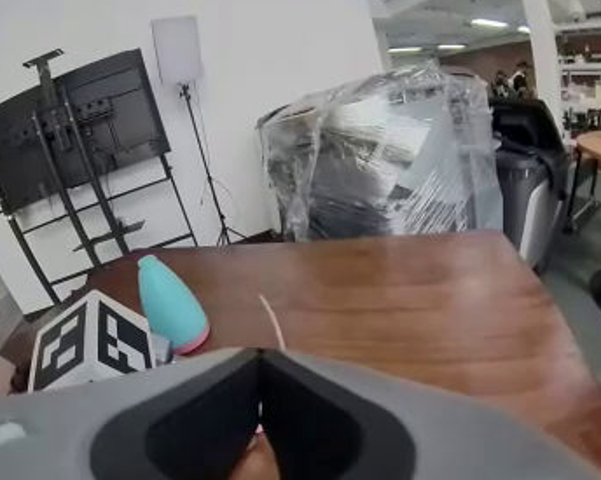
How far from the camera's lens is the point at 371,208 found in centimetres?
64.2

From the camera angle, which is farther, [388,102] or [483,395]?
[388,102]

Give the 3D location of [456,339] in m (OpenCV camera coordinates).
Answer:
(0.185, 0.118, 0.289)

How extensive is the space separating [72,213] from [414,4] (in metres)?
4.71

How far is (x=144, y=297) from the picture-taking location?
12.31 inches

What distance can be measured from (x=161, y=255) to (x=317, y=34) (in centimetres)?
206.1

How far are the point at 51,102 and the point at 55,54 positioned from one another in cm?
28.6

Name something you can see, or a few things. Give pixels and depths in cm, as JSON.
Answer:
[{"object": "bottle", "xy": [170, 301], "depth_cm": 32.0}]

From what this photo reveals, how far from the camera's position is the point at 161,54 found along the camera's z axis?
3.686 ft

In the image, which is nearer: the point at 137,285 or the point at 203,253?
the point at 137,285

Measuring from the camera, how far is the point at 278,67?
1.68 metres

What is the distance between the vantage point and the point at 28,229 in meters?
1.21

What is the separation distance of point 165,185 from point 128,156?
0.32 m

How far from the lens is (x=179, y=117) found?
1443 millimetres

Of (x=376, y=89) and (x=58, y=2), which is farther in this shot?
(x=58, y=2)

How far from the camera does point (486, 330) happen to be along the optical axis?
0.29 meters

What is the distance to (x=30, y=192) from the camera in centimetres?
105.1

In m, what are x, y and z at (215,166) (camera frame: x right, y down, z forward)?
(-0.567, -0.495, 1.675)
